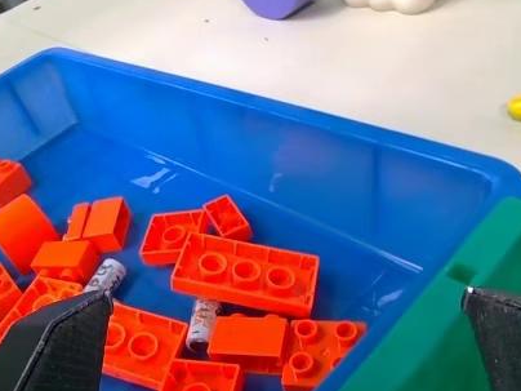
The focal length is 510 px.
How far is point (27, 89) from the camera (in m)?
0.356
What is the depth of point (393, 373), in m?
0.120
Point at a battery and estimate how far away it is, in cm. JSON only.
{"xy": [206, 310], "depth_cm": 21.6}
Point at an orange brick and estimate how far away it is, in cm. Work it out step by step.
Pixel: (108, 220)
Opposite edges: (88, 219), (126, 228)
Size in pixels = √((126 − 88)² + (228 − 219)²) = 39 px
Physical size ≈ 2.1 cm
Depth = focal length × physical size ÷ size in pixels = 510 × 2.1 ÷ 39 = 27.5 cm
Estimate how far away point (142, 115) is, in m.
0.312
